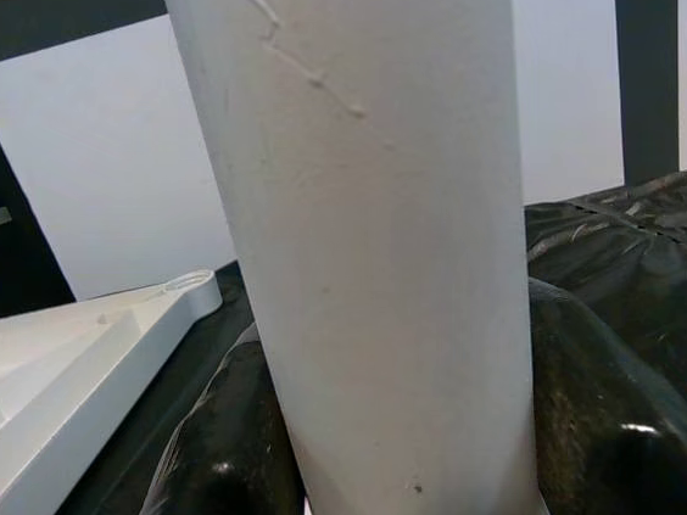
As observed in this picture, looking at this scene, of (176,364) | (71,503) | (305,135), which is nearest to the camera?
(305,135)

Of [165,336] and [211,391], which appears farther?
[165,336]

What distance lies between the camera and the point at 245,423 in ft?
0.194

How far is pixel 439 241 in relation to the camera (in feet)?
0.178

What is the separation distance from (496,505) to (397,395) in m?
0.022

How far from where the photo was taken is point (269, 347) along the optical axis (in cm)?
6.3

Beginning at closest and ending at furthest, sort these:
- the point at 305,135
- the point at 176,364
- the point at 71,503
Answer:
the point at 305,135 < the point at 71,503 < the point at 176,364

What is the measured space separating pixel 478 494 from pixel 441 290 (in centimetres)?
2.8

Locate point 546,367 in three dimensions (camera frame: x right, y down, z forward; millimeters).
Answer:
(26, 14, 63)

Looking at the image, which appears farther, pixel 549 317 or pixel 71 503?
pixel 71 503

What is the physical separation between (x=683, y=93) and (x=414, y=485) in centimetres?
65.6

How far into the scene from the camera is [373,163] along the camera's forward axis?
5.3cm

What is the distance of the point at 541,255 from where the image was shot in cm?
35.3

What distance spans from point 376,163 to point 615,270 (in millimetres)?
300

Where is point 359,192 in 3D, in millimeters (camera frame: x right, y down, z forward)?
(2, -7, 53)

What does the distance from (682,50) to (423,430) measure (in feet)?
2.159

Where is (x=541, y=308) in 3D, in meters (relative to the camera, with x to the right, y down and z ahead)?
(0.027, 0.007, 0.068)

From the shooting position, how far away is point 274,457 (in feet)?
0.199

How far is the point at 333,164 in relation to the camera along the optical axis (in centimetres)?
5.3

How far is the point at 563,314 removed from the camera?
66mm

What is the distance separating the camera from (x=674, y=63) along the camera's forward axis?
55.3 centimetres
